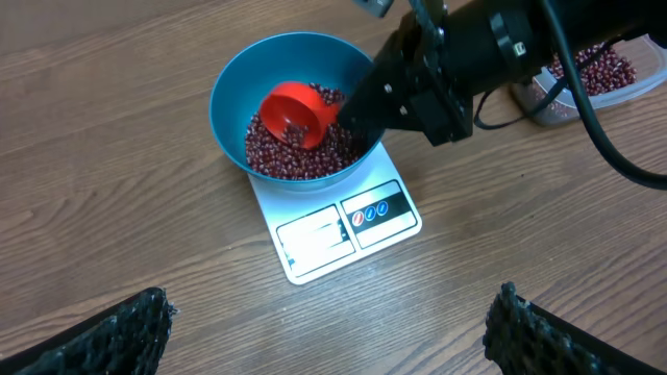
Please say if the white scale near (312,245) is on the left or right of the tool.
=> left
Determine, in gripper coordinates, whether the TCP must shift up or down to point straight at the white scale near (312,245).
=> down
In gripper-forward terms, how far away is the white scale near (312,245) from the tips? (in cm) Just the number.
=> 21.6
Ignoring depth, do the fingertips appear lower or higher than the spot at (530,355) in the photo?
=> higher
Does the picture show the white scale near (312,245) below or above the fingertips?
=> above
